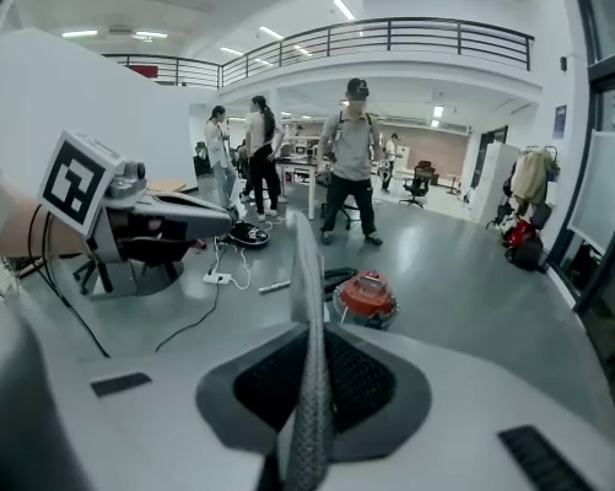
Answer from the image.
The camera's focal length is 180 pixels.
In the real scene, pixel (446, 237) and the vacuum cleaner near (367, 297) are separated by 2.22 m, point to point.
The vacuum cleaner near (367, 297) is at a depth of 0.76 m.
Of pixel (446, 237) and pixel (367, 75), the lower depth value goes to pixel (446, 237).
The camera depth at pixel (181, 123) is 3.15 m.
The camera sees pixel (476, 237) at a depth of 2.19 m.
Going straight from pixel (194, 286) to pixel (247, 194) covers 2.33 m.
Checking pixel (247, 194) against pixel (194, 286), the one with less depth is pixel (194, 286).
Between pixel (476, 237) and pixel (181, 123), the distance is 6.07 m.
